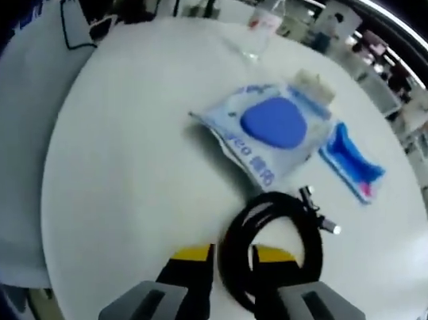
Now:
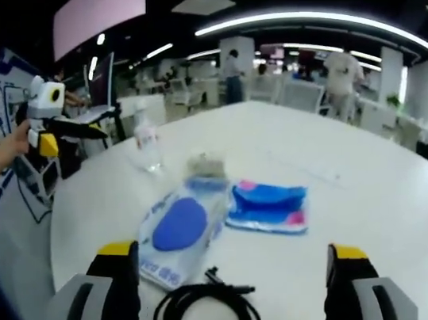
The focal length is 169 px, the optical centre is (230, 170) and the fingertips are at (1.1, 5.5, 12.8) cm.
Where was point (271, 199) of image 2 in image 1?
[359, 158]
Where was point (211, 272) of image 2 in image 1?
[307, 191]
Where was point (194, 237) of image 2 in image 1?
[291, 142]
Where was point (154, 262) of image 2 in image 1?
[246, 143]
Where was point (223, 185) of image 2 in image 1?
[326, 114]
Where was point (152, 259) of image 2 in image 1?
[242, 139]
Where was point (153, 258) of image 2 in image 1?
[243, 138]
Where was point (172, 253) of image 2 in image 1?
[264, 145]
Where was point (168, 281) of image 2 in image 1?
[260, 177]
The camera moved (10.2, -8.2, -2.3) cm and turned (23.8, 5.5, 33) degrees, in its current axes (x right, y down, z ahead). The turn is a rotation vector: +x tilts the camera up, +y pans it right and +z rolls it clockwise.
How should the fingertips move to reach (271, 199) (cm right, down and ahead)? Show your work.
In image 1: (359, 158)
Lens distortion: too large to triangulate
Depth by eye ≈ 26.9 cm
Right of the camera ≈ 6.7 cm
Down from the camera ≈ 4.7 cm
Offset = (right, down, depth) - fingertips = (6.7, 4.7, 26.9) - (1.1, 5.5, 12.8) = (5.6, -0.8, 14.1) cm
Between the fingers? no
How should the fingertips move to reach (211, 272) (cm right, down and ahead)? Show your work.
In image 1: (307, 191)
Lens distortion: large, but it has little effect on this depth
Corrected for the turn = (307, 191) rotated by (-23.8, -5.5, -33) degrees = (314, 217)
Shift in x = 314 - 211 = 103 px
Pixels from centre = 314 - 230 = 84 px
Depth = (focal length · move right - pixels from centre · move ahead) / shift = (169 · 10.2 - 84 · (-2.3)) / 103 = (1723.8 - (-193.2)) / 103 = 1917 / 103 = 18.6 cm
Right of the camera ≈ -2.5 cm
Down from the camera ≈ 13.1 cm
Offset = (right, down, depth) - fingertips = (-2.5, 13.1, 18.6) - (1.1, 5.5, 12.8) = (-3.6, 7.6, 5.8) cm
Between the fingers? no
